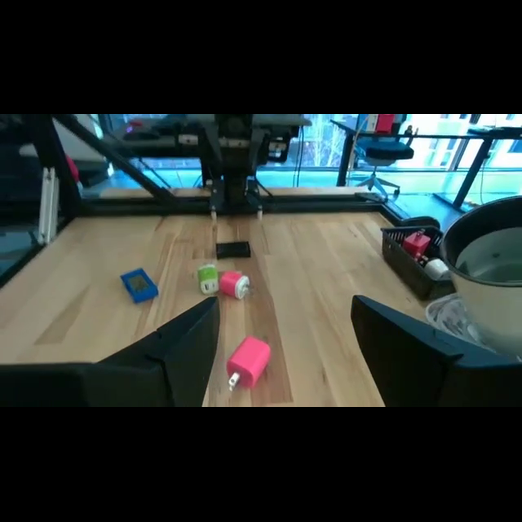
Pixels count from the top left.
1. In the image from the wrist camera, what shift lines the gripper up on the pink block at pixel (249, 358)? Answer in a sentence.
I'd say 2.9 centimetres to the left and 13.6 centimetres down.
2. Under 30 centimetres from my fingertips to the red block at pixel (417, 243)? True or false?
false
